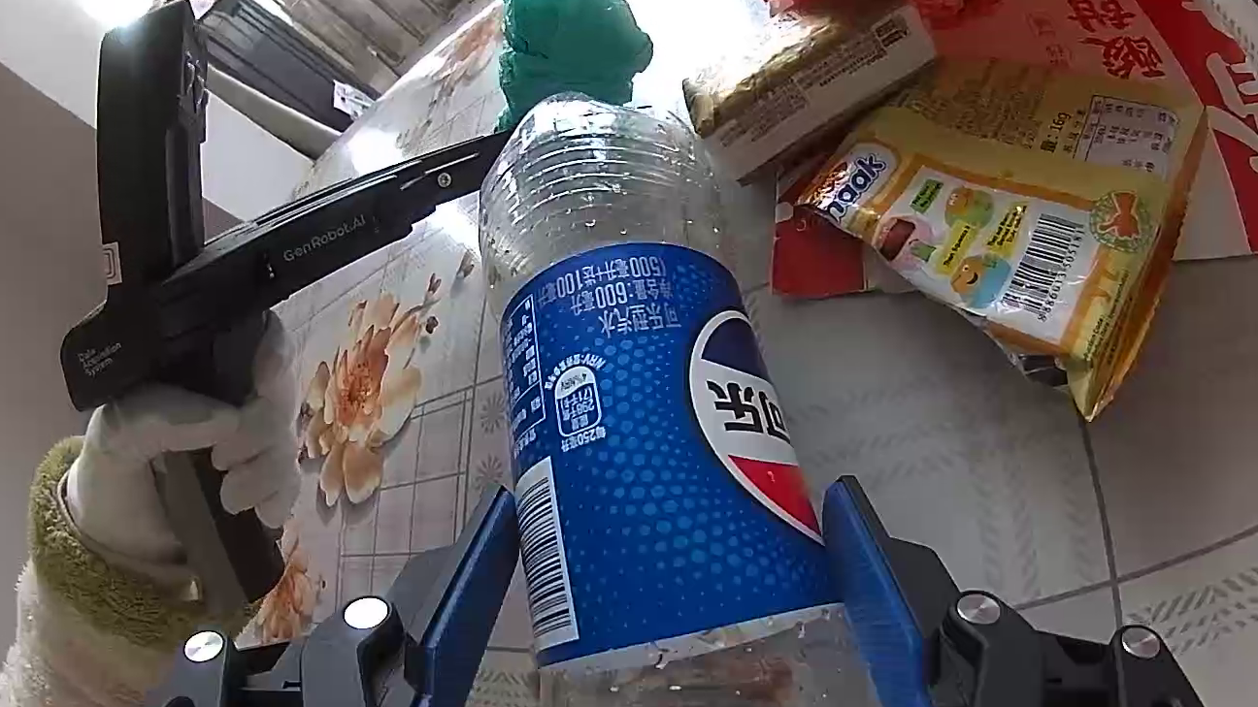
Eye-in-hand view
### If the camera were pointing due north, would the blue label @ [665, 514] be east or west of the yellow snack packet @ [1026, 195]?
west

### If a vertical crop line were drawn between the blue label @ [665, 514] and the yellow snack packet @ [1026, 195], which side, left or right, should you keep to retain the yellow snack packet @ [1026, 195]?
right

